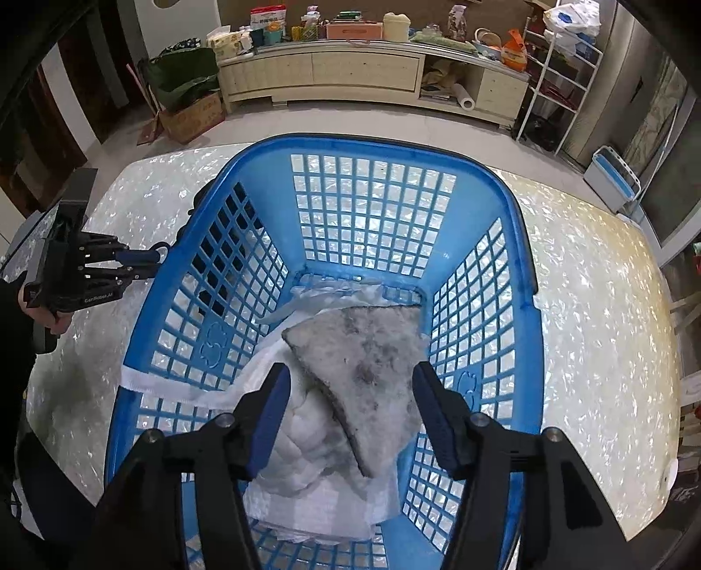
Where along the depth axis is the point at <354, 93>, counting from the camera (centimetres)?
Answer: approx. 113.1 cm
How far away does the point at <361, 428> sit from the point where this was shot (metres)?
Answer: approx. 0.129 m
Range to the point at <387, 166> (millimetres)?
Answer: approx. 155 mm
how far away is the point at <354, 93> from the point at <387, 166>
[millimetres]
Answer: approx. 1406 mm
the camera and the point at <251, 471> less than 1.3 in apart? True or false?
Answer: false
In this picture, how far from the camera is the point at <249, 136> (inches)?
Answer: approx. 43.3 in
